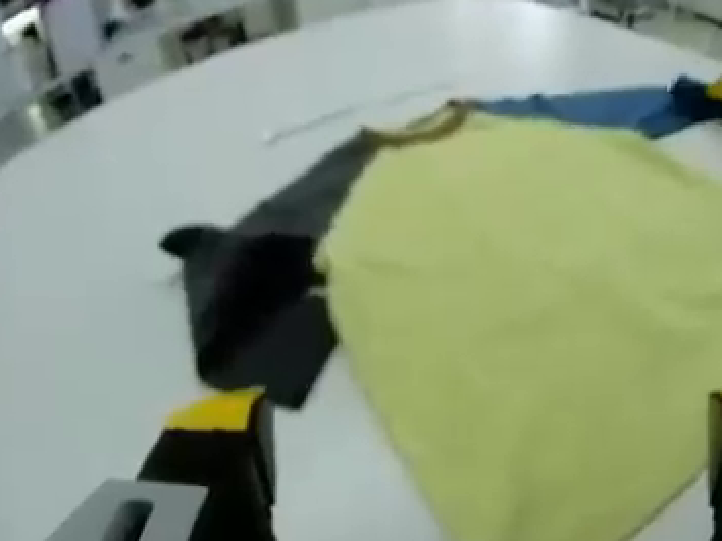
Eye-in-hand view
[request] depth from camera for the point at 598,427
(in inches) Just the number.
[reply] 7.5
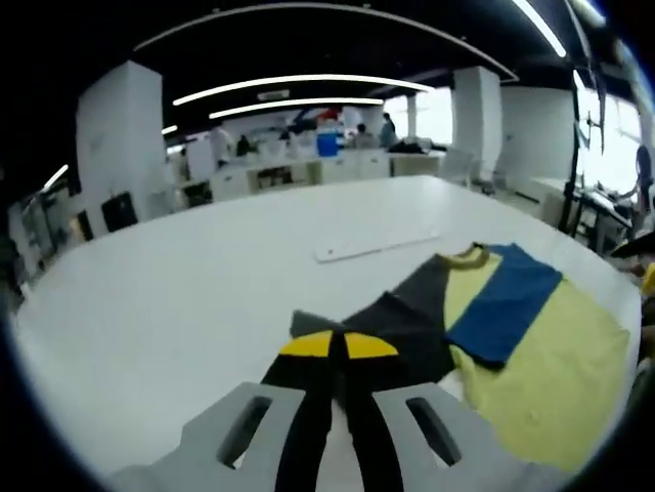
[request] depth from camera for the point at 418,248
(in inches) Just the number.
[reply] 16.2
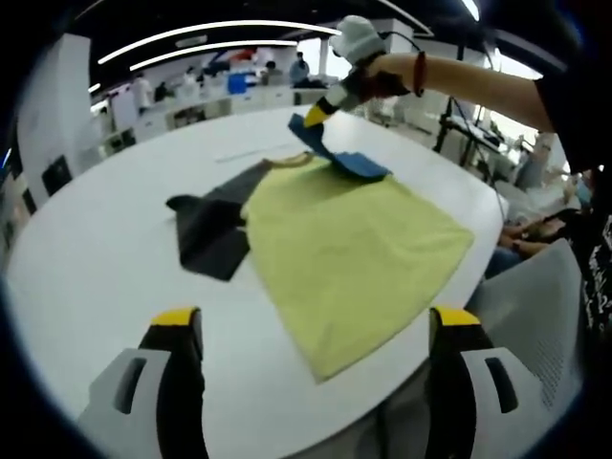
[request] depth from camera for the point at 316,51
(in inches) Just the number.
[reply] 169.7
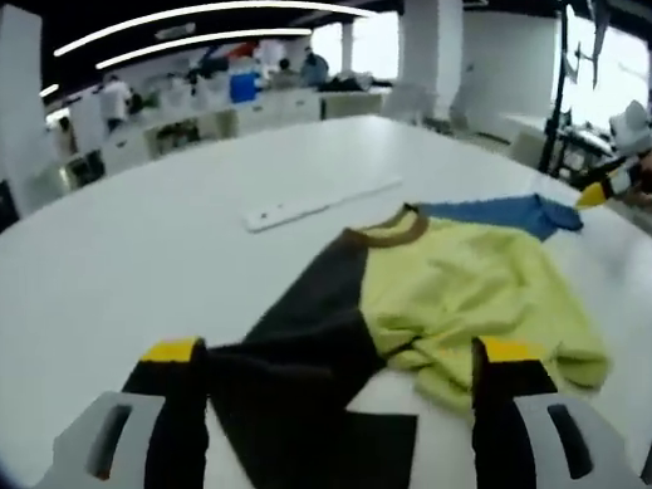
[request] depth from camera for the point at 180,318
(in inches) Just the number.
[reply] 9.4
